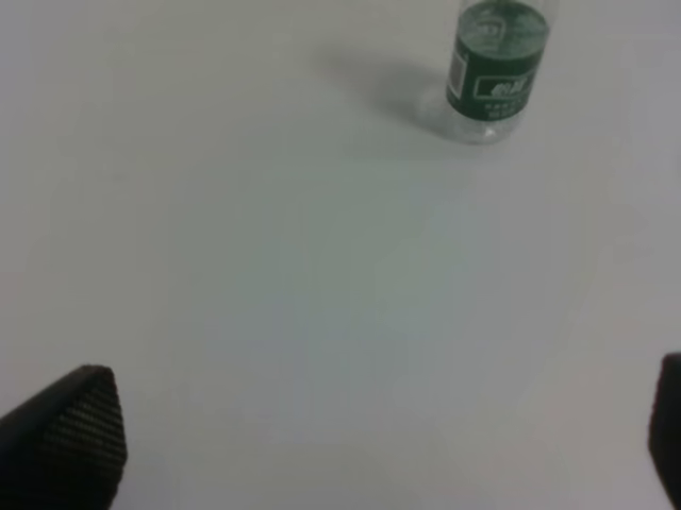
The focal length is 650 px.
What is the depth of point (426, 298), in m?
0.38
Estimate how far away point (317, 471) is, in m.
0.31
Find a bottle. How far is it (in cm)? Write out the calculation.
Pixel: (502, 34)
Edges: (452, 60), (535, 75)
Size in the image = √((535 − 452)² + (75 − 60)²) = 84 px
Actual size ≈ 5.3 cm
Distance = focal length × actual size / size in the image = 650 × 5.3 / 84 = 41.0 cm
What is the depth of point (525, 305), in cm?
37.2
